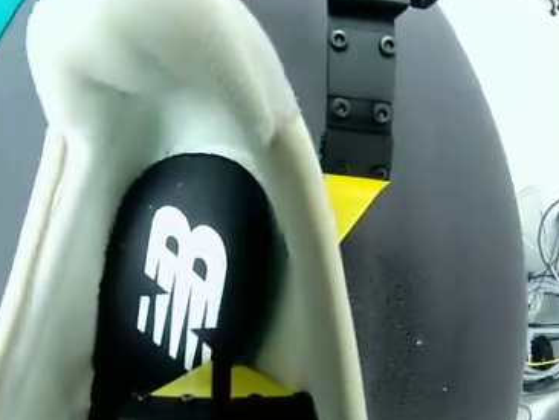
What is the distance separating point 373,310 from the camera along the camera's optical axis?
0.136 m

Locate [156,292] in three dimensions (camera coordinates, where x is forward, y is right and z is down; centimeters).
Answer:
(9.7, -4.0, 2.7)

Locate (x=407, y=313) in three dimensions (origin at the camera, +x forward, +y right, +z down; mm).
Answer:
(136, 61, 45)

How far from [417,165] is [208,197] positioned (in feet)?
0.369

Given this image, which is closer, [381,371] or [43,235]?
[43,235]

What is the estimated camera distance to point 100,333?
0.092 m

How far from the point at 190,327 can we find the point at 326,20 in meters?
0.199

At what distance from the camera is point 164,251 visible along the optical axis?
99 millimetres

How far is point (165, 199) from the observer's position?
0.102 meters

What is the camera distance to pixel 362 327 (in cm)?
13.4

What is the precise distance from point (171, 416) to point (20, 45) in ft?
1.032

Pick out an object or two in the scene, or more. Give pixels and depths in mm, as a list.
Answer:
- black insole (180, 274): 98 mm

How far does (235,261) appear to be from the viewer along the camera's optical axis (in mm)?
101

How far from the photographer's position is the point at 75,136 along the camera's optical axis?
0.065 metres

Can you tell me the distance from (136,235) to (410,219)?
0.122 metres

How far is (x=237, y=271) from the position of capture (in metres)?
0.100

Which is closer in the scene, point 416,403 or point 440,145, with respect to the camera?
point 416,403

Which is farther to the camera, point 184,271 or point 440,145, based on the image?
point 440,145
